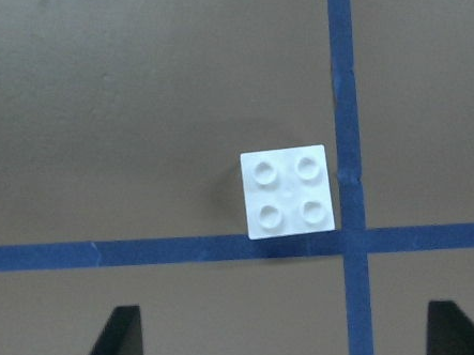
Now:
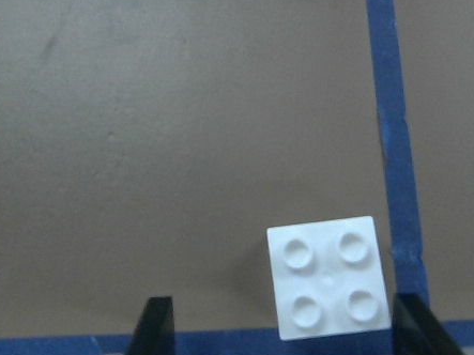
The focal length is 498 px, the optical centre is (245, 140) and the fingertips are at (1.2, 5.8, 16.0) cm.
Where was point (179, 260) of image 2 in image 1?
[165, 181]
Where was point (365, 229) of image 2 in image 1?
[318, 154]
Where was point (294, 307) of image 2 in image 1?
[261, 214]
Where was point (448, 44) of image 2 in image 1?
[390, 8]
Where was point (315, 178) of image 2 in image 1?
[278, 115]
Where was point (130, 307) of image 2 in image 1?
[123, 219]
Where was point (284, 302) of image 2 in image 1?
[253, 210]
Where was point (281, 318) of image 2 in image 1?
[250, 222]
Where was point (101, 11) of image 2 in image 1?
out of view
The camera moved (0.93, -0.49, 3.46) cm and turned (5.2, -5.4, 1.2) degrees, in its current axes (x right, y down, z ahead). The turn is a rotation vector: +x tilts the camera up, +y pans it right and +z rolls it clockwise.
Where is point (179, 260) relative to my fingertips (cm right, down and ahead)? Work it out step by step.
In image 1: (165, 181)
Lens distortion: small
Without the rotation = (165, 181) rotated by (-5.2, 5.4, -1.2) degrees = (213, 228)
Shift in x = 213 - 179 = 34 px
Pixels from centre = 213 - 245 = -32 px
Depth = (focal length * move right - pixels from centre * move ahead) / shift = (498 * 0.93 - (-32) * 3.46) / 34 = (463.14 - (-110.72)) / 34 = 573.86 / 34 = 16.9 cm
Right of the camera = (x - centre x) * depth / focal length = (179 - 245) * 16.9 / 498 = -2.2 cm
Down from the camera = (y - centre y) * depth / focal length = (260 - 140) * 16.9 / 498 = 4.1 cm
Offset = (right, down, depth) - fingertips = (-2.2, 4.1, 16.9) - (1.2, 5.8, 16.0) = (-3.4, -1.7, 0.9) cm
If I closed now, would that point be between the fingertips? maybe
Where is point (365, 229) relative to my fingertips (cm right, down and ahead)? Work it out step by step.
In image 1: (318, 154)
Lens distortion: small
Without the rotation = (318, 154) rotated by (-5.2, 5.4, -1.2) degrees = (368, 198)
Shift in y = 198 - 229 = -31 px
Pixels from centre = 198 - 140 = 58 px
Depth = (focal length * move down - pixels from centre * move ahead) / shift = (498 * (-0.49) - 58 * 3.46) / (-31) = (-244.02 - 200.68) / (-31) = -444.7 / (-31) = 14.3 cm
Right of the camera = (x - centre x) * depth / focal length = (365 - 245) * 14.3 / 498 = 3.4 cm
Down from the camera = (y - centre y) * depth / focal length = (229 - 140) * 14.3 / 498 = 2.6 cm
Offset = (right, down, depth) - fingertips = (3.4, 2.6, 14.3) - (1.2, 5.8, 16.0) = (2.2, -3.2, -1.7) cm
If I closed now, would that point be between the fingertips? no
